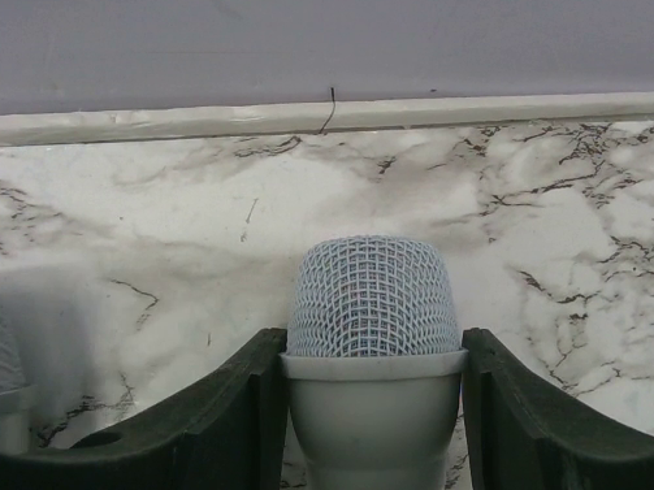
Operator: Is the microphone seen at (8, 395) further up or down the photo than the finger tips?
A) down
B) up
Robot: A
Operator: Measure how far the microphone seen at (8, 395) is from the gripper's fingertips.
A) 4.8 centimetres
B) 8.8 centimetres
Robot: B
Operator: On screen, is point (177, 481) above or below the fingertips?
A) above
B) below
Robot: B
